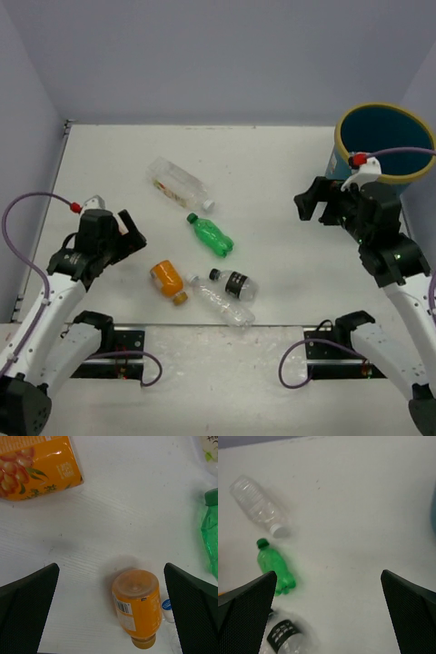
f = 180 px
[request] Distance of the fruit-label orange bottle at pixel [25, 463] from the gripper fingertips? Use a full sentence.
[reply] The gap between the jaw tips and the fruit-label orange bottle at pixel [25, 463] is about 11.3 centimetres.
